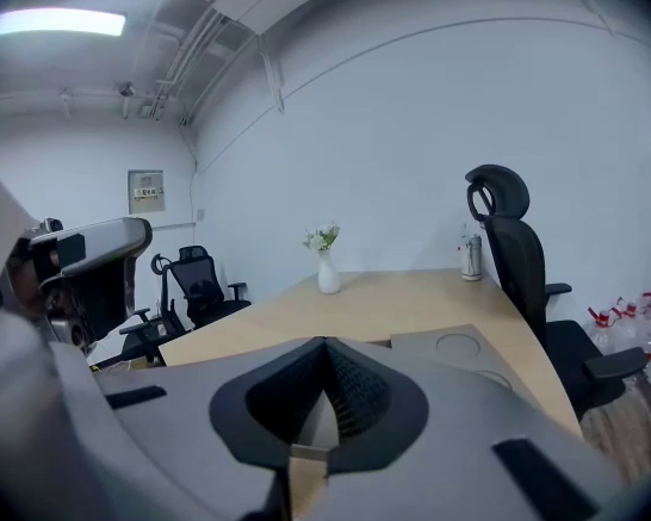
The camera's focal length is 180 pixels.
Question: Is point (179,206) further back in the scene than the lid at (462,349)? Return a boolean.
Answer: True

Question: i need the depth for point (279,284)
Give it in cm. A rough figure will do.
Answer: 157 cm

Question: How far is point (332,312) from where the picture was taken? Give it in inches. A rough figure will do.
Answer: 25 in

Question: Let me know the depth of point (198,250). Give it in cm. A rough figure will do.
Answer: 181 cm

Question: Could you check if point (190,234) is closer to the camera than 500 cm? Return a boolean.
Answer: True

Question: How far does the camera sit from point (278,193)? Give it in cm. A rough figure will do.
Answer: 134 cm

